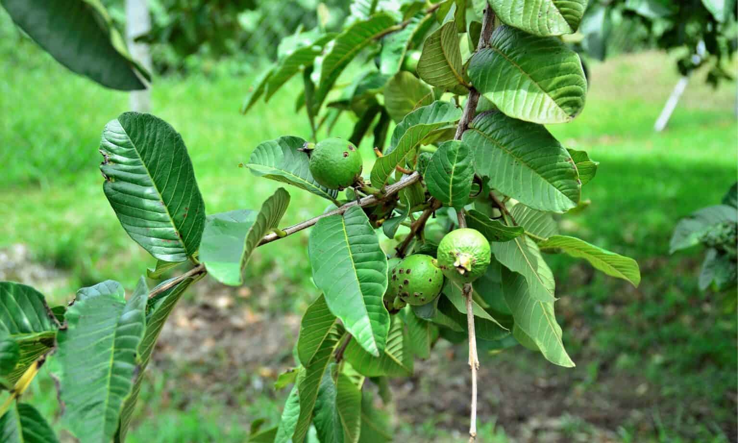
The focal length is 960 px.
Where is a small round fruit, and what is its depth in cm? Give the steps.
Pixel: (416, 280)
Edges: (389, 280), (443, 279)
Apparent span = sqrt((443 - 389)**2 + (280 - 279)**2) = 54 px
Physical span ~ 3.8 cm
Distance from the camera = focal length * physical span / apparent span = 960 * 3.8 / 54 = 67.6 cm
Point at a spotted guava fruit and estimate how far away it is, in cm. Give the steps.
Pixel: (463, 254)
Edges: (453, 280), (474, 229)
Apparent span = sqrt((474 - 453)**2 + (280 - 229)**2) = 55 px
Physical span ~ 3.9 cm
Distance from the camera = focal length * physical span / apparent span = 960 * 3.9 / 55 = 68.1 cm
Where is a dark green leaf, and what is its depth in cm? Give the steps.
Pixel: (152, 184)
Edges: (124, 112), (183, 260)
Apparent span = sqrt((183 - 124)**2 + (260 - 112)**2) = 159 px
Physical span ~ 11.9 cm
Distance from the camera = focal length * physical span / apparent span = 960 * 11.9 / 159 = 71.8 cm
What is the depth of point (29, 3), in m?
0.738
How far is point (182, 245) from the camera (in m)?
0.708
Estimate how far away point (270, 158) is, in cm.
72.0
